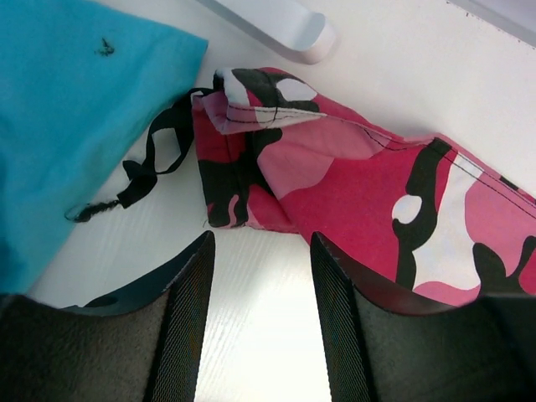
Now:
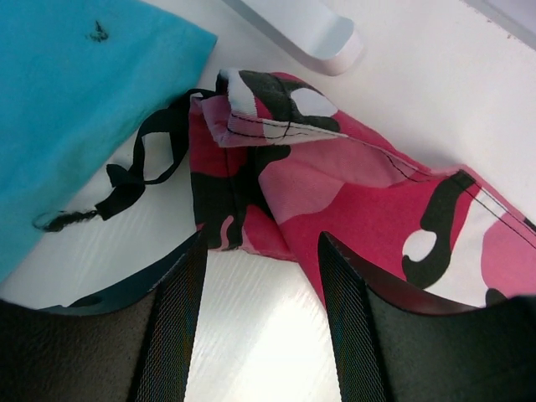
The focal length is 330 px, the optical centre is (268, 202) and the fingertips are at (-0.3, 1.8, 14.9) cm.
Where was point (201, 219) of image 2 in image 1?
[210, 200]
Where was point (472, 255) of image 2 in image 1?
[457, 214]
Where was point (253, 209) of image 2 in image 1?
[255, 188]
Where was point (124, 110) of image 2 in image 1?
[134, 112]
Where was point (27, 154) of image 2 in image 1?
[54, 158]
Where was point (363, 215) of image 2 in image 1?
[353, 186]
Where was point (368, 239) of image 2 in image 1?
[360, 207]
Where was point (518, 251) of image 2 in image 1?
[498, 207]
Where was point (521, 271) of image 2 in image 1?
[503, 225]
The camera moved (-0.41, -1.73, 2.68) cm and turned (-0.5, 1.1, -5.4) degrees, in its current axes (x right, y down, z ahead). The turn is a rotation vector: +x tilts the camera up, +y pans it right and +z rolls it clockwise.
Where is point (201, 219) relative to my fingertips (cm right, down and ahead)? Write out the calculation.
Same point in image 1: (210, 200)
Lens distortion: small
With the camera's turn undone = (210, 200) rotated by (0.5, -1.1, 5.4) degrees = (204, 191)
Parallax in y = 191 − 219 = -28 px
Pixels from centre = 191 − 202 = -11 px
Depth = (focal length × move down − pixels from centre × move ahead) ÷ parallax = (330 × (-1.73) − (-11) × 2.68) ÷ (-28) = (-570.9 − (-29.48)) ÷ (-28) = -541.42 ÷ (-28) = 19.3 cm
Right of the camera = (x − centre x) × depth ÷ focal length = (201 − 268) × 19.3 ÷ 330 = -3.9 cm
Down from the camera = (y − centre y) × depth ÷ focal length = (219 − 202) × 19.3 ÷ 330 = 1.0 cm
Offset = (right, down, depth) − fingertips = (-3.9, 1.0, 19.3) − (-0.3, 1.8, 14.9) = (-3.6, -0.8, 4.4) cm
Between the fingers? no
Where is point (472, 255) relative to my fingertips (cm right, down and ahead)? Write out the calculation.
Same point in image 1: (457, 214)
Lens distortion: small
With the camera's turn undone = (457, 214) rotated by (0.5, -1.1, 5.4) degrees = (447, 228)
Parallax in y = 228 − 255 = -27 px
Pixels from centre = 228 − 202 = 26 px
Depth = (focal length × move down − pixels from centre × move ahead) ÷ parallax = (330 × (-1.73) − 26 × 2.68) ÷ (-27) = (-570.9 − 69.68) ÷ (-27) = -640.58 ÷ (-27) = 23.7 cm
Right of the camera ≈ 14.8 cm
Down from the camera ≈ 3.9 cm
Offset = (right, down, depth) − fingertips = (14.8, 3.9, 23.7) − (-0.3, 1.8, 14.9) = (15.1, 2.1, 8.8) cm
Between the fingers? no
